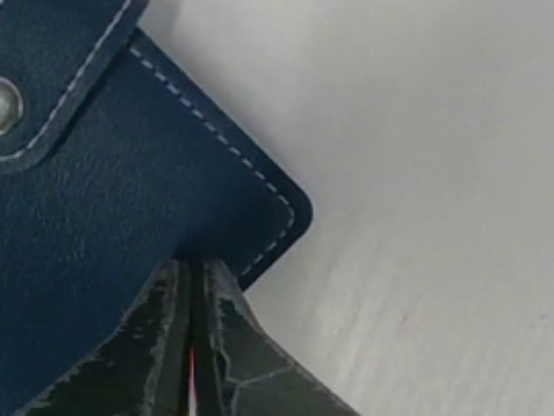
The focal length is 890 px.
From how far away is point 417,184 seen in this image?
164 millimetres

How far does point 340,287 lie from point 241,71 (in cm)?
4.3

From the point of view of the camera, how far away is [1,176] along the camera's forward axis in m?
0.145

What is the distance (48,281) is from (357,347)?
0.057 meters

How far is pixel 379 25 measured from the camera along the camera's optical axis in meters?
0.161

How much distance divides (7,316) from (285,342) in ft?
0.165

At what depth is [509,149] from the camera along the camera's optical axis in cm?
16.5

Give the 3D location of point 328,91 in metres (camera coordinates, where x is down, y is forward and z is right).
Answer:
(-0.021, 0.161, 0.009)

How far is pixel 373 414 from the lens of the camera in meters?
0.168

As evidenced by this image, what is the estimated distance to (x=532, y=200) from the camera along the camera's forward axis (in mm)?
167

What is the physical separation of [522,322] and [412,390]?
24 mm

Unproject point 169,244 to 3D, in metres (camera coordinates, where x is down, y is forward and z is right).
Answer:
(0.006, 0.153, -0.019)

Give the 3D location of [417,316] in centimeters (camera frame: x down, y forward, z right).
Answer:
(2.0, 16.7, 2.5)

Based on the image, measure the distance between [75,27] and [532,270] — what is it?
93mm

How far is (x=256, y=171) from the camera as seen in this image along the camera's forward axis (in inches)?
6.06

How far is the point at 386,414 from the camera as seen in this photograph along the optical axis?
0.551ft

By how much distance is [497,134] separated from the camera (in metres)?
0.165
